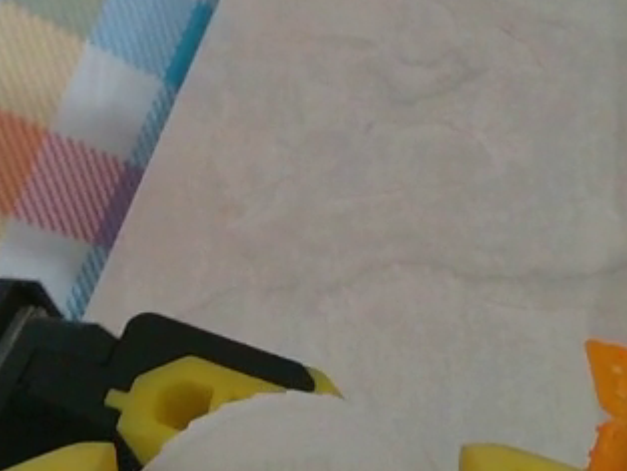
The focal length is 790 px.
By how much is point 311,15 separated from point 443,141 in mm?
192

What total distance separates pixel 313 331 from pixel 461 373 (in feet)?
0.374

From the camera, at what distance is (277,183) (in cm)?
56.4

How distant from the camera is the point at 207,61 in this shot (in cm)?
69.1

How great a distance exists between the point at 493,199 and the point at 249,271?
7.76 inches

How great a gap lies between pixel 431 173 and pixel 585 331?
0.444ft

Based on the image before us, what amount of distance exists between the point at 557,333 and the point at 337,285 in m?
0.150

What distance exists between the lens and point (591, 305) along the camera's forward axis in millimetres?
368

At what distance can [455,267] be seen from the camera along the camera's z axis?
0.430 m

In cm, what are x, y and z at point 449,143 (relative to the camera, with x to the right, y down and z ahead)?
(7.8, -5.4, 45.8)

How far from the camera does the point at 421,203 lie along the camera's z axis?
46.1cm

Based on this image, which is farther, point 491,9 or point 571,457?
point 491,9

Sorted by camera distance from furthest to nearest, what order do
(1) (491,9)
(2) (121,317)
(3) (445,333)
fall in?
1. (2) (121,317)
2. (1) (491,9)
3. (3) (445,333)

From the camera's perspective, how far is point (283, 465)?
80 mm

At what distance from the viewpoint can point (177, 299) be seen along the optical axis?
2.001 ft

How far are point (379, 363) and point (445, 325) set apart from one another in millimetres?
47

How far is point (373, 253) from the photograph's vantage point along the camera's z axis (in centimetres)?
47.5

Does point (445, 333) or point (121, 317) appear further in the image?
point (121, 317)

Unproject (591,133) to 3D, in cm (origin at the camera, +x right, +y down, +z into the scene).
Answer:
(13.7, -5.1, 39.4)

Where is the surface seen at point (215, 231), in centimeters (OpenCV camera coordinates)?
(-7.5, -0.3, 60.0)

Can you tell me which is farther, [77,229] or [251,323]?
[77,229]

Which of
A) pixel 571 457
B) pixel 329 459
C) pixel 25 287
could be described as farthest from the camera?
pixel 571 457

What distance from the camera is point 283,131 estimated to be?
22.72 inches
